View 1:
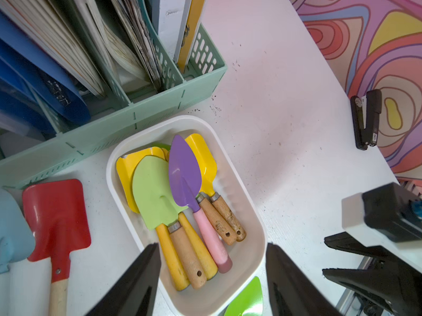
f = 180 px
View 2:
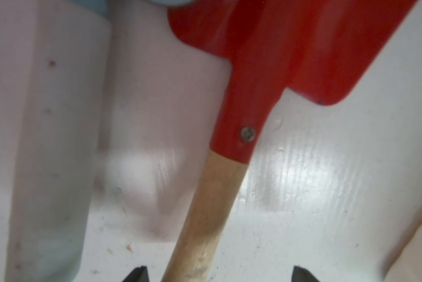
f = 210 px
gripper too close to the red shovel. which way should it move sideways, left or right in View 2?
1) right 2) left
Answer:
2
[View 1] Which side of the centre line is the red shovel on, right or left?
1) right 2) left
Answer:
2
